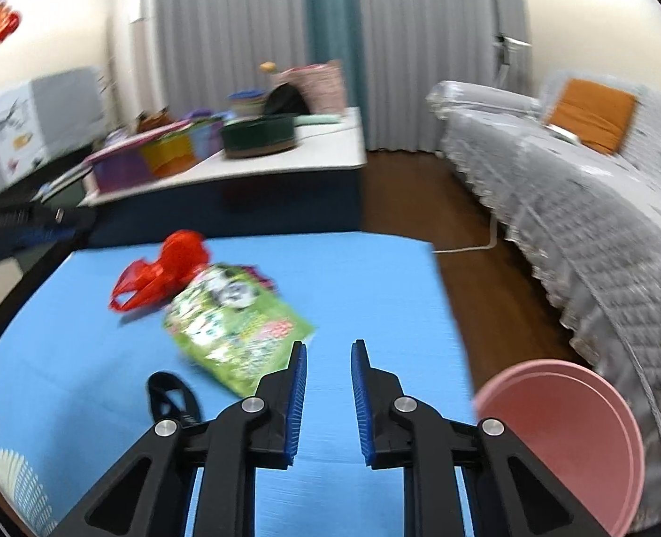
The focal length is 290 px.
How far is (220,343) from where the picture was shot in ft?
0.720

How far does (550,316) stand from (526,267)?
235 mm

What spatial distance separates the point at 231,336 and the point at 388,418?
18.6 cm

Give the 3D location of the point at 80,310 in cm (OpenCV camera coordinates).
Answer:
(-36.4, 5.7, 29.9)

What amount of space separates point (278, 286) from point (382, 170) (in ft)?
5.118

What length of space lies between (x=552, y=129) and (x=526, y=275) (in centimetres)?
71.9

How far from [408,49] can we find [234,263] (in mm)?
2094

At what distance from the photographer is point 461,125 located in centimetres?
119.8

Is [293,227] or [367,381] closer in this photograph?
[367,381]

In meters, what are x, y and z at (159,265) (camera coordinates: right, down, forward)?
(-0.202, -0.005, 0.300)

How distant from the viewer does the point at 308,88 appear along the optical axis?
760 millimetres

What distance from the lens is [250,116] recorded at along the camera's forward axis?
2.611ft

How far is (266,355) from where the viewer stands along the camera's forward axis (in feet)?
0.739

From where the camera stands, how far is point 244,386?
203 millimetres

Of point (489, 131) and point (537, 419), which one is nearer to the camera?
point (537, 419)

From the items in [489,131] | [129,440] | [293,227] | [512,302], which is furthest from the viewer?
[489,131]

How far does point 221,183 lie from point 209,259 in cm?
12.7

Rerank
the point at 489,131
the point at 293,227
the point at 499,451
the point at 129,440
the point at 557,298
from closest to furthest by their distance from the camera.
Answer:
the point at 499,451 → the point at 129,440 → the point at 293,227 → the point at 557,298 → the point at 489,131

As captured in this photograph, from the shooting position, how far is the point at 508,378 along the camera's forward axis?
9.23 inches

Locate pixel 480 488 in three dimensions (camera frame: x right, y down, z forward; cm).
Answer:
(3.7, 5.4, 4.8)

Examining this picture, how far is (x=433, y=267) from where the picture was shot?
33.4 cm

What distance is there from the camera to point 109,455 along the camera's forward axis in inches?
5.87

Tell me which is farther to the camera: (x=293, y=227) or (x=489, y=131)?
(x=489, y=131)
